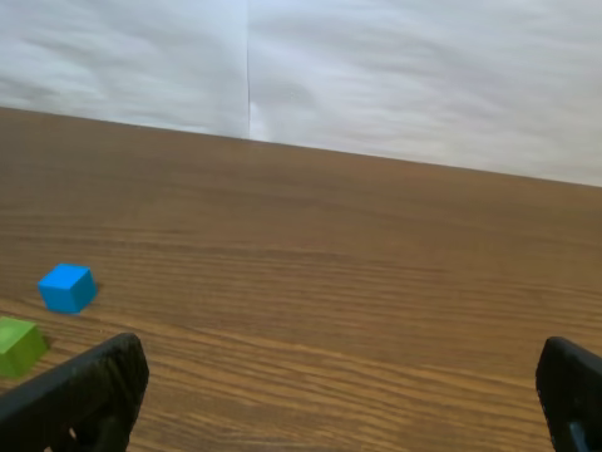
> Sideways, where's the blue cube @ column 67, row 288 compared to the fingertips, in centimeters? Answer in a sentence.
The horizontal offset in the image from the tool tip to the blue cube @ column 67, row 288 is 21.2 cm to the left.
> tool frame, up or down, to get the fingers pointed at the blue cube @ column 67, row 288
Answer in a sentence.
For pointing at the blue cube @ column 67, row 288, the required vertical shift in the gripper frame is down.
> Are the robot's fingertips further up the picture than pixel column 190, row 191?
No.
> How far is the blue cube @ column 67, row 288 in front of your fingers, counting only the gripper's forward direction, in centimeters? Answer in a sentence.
The blue cube @ column 67, row 288 lies ahead of the gripper tips, along the gripper axis, by 17.6 cm.
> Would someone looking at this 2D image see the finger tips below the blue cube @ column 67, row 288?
Yes.
